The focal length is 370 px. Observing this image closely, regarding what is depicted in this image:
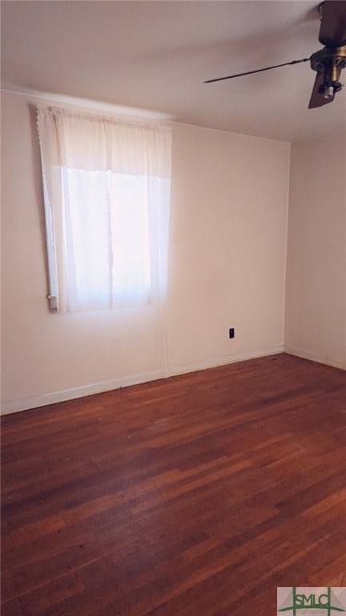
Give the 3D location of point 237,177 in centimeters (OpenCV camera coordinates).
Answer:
(67, -135, 384)

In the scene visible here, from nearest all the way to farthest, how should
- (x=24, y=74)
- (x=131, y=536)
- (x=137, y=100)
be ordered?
(x=131, y=536) < (x=24, y=74) < (x=137, y=100)

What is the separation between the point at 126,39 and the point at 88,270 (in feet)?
5.21

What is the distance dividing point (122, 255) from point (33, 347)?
1041 millimetres

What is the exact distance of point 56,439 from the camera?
8.40ft

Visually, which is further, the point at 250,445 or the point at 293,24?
the point at 250,445

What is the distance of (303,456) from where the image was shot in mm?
2301

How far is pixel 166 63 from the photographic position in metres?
2.20

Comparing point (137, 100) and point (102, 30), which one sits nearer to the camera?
point (102, 30)

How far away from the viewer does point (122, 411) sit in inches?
116

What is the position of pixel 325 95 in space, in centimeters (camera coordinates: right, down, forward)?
(83, -116, 202)

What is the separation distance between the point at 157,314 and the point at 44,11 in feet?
7.74

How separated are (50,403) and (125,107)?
8.17 feet

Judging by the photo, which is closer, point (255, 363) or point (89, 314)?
point (89, 314)

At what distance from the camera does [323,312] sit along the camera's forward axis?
4.04m

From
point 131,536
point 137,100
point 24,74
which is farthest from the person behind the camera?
point 137,100

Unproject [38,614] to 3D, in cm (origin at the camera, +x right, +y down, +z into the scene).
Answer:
(-49, 112, 135)

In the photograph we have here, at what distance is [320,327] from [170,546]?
10.0 feet

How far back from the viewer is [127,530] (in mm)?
1733

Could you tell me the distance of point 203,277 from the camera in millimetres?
3771

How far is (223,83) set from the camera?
248 centimetres

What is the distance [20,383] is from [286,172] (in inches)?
138

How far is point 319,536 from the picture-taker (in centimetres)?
168
